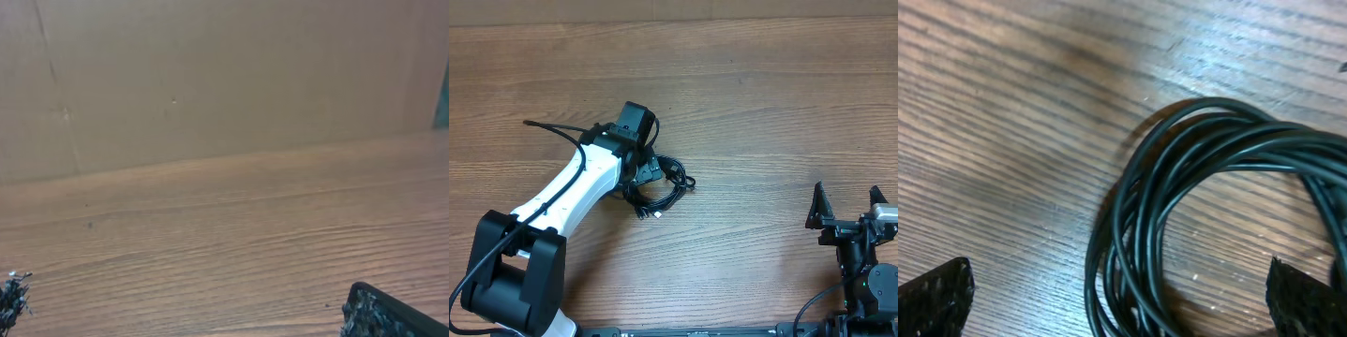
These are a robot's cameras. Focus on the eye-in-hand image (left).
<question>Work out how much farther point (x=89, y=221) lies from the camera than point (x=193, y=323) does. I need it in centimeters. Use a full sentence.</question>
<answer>Point (x=89, y=221) is farther from the camera than point (x=193, y=323) by 15.9 cm.</answer>
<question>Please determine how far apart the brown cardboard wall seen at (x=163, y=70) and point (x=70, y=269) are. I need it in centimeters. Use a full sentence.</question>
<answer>Between the brown cardboard wall seen at (x=163, y=70) and point (x=70, y=269), the distance is 34.6 cm.</answer>
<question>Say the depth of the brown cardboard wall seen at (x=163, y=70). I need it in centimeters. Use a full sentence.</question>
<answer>Looking through the camera, the brown cardboard wall seen at (x=163, y=70) is about 56.1 cm away.</answer>
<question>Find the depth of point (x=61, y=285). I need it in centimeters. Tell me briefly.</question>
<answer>The image puts point (x=61, y=285) at a depth of 35.2 cm.</answer>
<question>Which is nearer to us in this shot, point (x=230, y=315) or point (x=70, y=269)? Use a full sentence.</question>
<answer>Between point (x=230, y=315) and point (x=70, y=269), the one more in the foreground is point (x=230, y=315).</answer>
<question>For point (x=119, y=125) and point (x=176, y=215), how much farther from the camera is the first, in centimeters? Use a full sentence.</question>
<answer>The depth of point (x=119, y=125) minus the depth of point (x=176, y=215) comes out to 12.2 cm.</answer>
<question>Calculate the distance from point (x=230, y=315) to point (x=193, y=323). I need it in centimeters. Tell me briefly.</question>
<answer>Point (x=230, y=315) and point (x=193, y=323) sit about 3.4 cm from each other.</answer>
